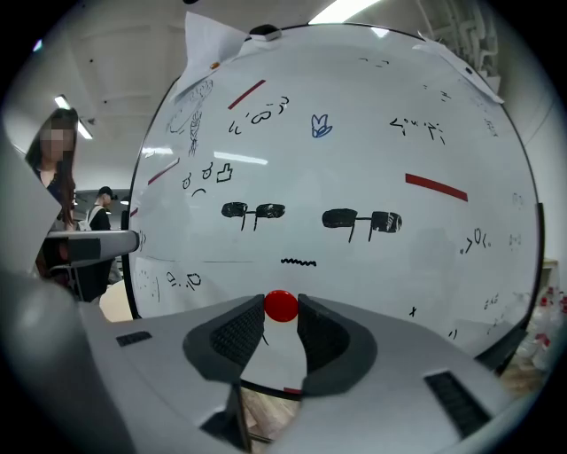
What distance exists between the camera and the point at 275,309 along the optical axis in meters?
0.102

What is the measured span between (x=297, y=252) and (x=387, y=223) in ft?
0.309

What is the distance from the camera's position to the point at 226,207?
0.156 meters

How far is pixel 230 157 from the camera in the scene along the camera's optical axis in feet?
0.521

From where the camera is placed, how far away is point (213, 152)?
0.551ft

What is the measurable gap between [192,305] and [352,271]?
22.6 centimetres

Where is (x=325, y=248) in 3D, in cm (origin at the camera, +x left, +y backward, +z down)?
(-4.1, -12.5, 2.0)

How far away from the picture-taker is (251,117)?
0.510 feet

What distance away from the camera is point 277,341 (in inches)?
5.17

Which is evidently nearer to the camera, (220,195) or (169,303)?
(220,195)

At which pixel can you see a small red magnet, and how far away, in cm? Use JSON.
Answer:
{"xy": [281, 307], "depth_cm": 10.2}

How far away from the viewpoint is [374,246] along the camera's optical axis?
113mm

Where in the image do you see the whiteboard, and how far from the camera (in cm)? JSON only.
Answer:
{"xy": [355, 133], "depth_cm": 12.1}

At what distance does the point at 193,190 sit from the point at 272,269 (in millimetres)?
162

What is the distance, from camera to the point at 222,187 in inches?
6.27

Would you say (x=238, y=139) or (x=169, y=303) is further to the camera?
(x=169, y=303)

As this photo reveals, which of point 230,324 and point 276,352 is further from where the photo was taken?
point 276,352

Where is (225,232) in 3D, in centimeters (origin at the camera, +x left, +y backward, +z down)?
(7.0, -15.4, 0.5)

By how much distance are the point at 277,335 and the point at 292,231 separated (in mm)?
123
